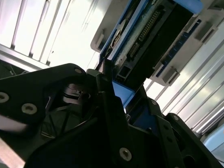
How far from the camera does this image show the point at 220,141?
1.464 ft

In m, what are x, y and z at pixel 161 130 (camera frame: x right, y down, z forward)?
(0.027, 0.026, 0.089)

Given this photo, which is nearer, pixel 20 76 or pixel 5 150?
pixel 5 150

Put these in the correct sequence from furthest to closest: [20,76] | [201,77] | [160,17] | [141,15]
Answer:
[201,77] → [141,15] → [160,17] → [20,76]

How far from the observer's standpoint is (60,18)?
0.32m

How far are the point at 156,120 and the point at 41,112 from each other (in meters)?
0.07

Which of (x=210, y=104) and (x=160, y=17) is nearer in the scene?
(x=160, y=17)

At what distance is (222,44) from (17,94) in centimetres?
41.4

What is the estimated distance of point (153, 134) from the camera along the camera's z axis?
91mm

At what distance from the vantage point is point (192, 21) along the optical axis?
307 mm

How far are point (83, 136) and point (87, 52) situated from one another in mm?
304

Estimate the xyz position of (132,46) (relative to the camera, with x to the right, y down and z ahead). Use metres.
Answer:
(0.015, -0.028, 0.121)

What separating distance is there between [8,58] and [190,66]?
41.9cm

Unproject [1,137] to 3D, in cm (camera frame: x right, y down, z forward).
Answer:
(-4.2, 2.0, 5.9)

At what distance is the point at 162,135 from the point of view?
3.35 inches

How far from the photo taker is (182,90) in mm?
411

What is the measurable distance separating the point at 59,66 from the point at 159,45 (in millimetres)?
68

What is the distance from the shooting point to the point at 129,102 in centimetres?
14.0

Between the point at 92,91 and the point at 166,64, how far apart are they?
0.27 meters

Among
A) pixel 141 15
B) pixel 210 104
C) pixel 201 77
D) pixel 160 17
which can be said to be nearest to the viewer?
pixel 160 17

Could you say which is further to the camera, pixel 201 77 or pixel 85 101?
pixel 201 77

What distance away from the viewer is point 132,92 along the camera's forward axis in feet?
0.40

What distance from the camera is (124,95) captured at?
124 mm
